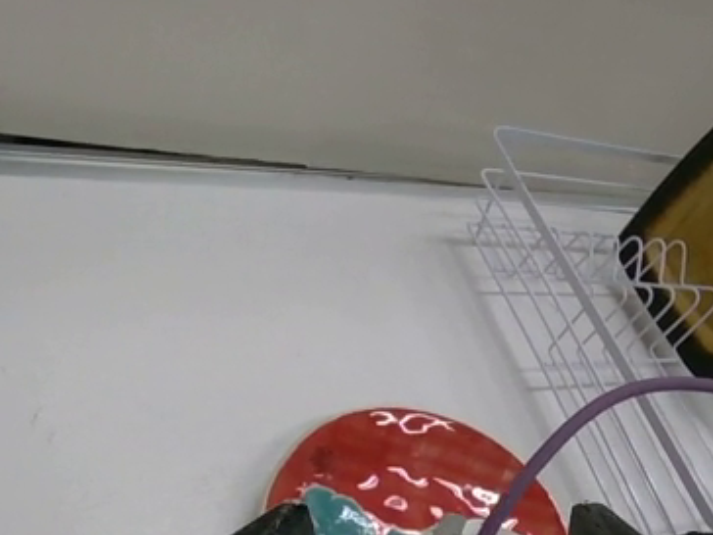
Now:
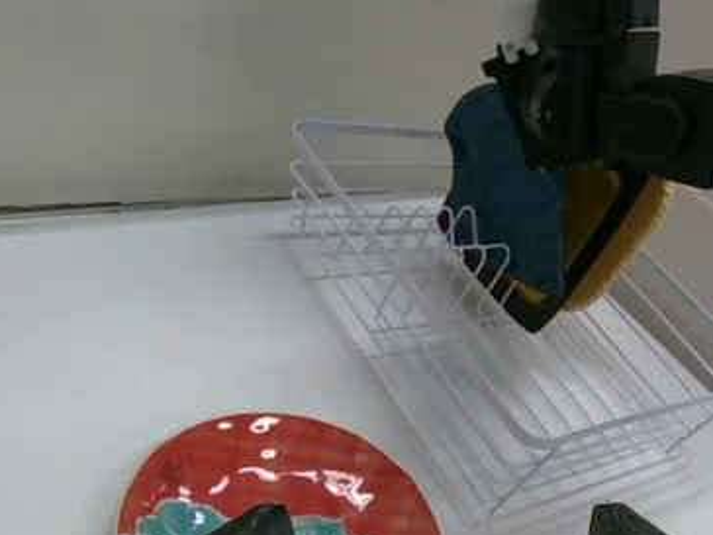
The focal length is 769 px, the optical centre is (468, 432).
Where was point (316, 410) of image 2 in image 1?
[471, 418]
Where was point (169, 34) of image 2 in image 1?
[397, 19]
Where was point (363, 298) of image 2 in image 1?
[536, 320]
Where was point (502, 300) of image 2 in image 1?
[676, 343]
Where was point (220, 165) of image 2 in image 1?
[415, 156]
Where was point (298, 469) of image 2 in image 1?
[444, 477]
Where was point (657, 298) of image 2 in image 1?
out of view
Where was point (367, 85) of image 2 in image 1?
[576, 97]
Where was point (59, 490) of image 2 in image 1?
[213, 455]
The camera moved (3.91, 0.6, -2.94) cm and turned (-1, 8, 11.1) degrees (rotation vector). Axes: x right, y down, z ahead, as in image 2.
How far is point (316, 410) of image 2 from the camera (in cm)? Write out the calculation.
Same point in image 1: (471, 418)
Lens distortion: small
With the camera's turn undone = (471, 418) rotated by (1, -8, -11.1) degrees = (360, 415)
Disparity in x = 360 - 316 = 44 px
Pixels from centre = 360 - 468 = -108 px
Depth = (focal length · move right - pixels from centre · move ahead) / disparity = (769 · 3.91 - (-108) · (-2.94)) / 44 = (3006.79 - 317.52) / 44 = 2689.27 / 44 = 61.1 cm
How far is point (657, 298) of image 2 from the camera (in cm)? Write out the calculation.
Same point in image 1: out of view, so can't triangulate
Depth ≈ 93.8 cm
